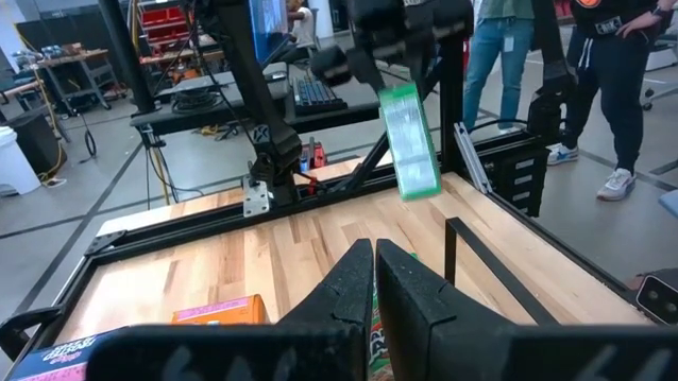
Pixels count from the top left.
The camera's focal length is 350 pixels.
[request] What is the depth value of pixel (56, 173)? (Unit: cm)
[reply] 364cm
[request] Can you tell if pixel (55, 256) is more than 400cm away from the camera? Answer yes or no.
[reply] no
[request] Estimate depth: pixel (213, 354). (Unit: cm)
[reply] 4cm
[request] which one closer to camera, pixel (40, 113) or pixel (655, 226)?
[reply] pixel (655, 226)
[request] How far from pixel (55, 256) is pixel (480, 207)? (Unit: cm)
[reply] 280cm
[request] Which has more distance from the camera: pixel (174, 322) or pixel (480, 207)?
[reply] pixel (480, 207)
